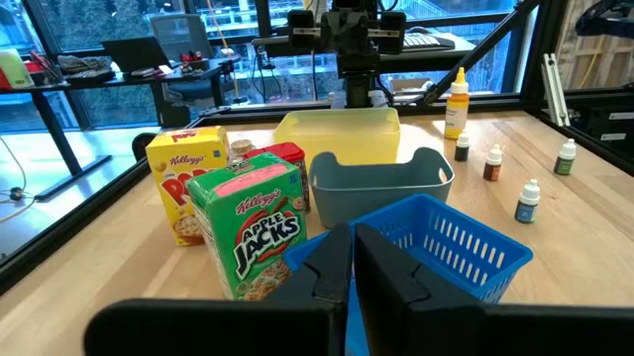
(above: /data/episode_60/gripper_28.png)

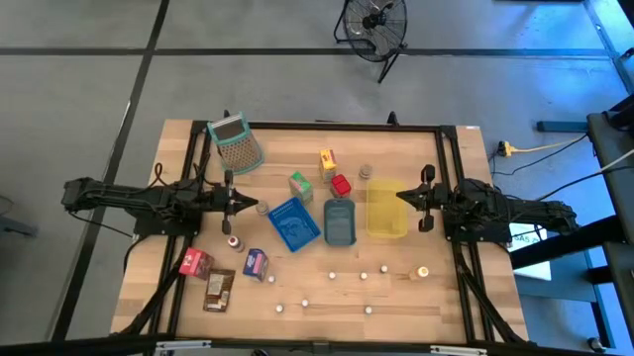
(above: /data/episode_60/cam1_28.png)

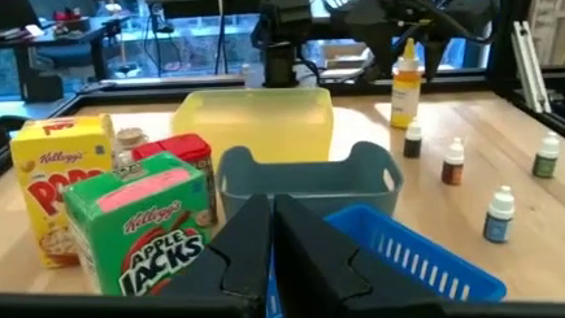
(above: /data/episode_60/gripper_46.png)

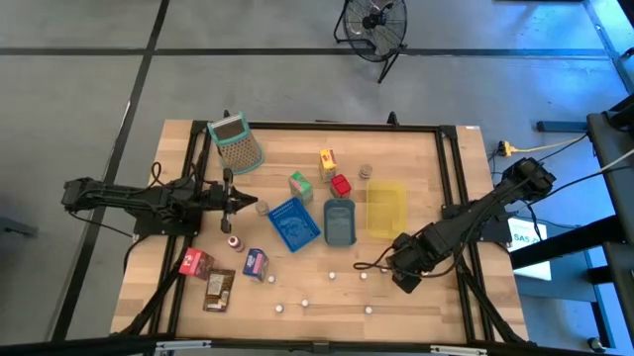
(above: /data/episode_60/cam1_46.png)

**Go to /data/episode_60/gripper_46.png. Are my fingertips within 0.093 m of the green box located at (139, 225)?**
nope

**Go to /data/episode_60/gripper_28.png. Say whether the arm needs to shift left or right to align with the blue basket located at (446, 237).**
right

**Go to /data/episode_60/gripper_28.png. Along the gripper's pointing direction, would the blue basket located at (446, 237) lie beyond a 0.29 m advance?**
nope

